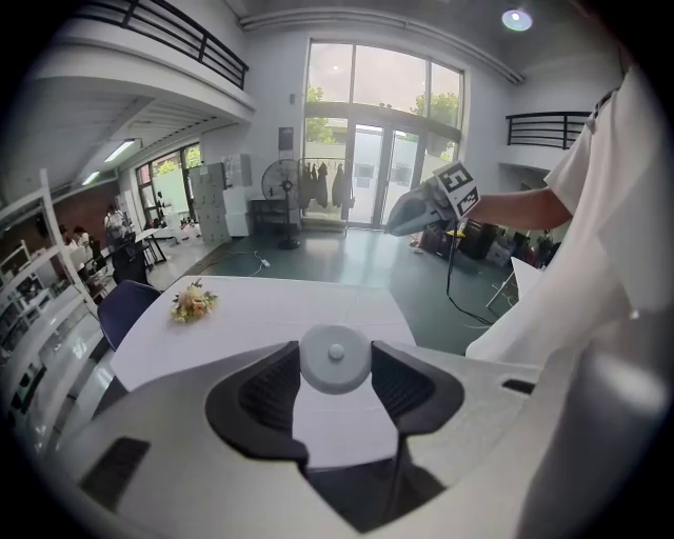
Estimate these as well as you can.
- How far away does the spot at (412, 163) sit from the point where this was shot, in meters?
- That's 3.217 meters.
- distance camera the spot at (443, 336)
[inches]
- Looks like 54.4 inches.
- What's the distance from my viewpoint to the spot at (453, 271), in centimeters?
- I'd say 250.5 centimeters.
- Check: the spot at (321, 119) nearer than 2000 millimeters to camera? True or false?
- false
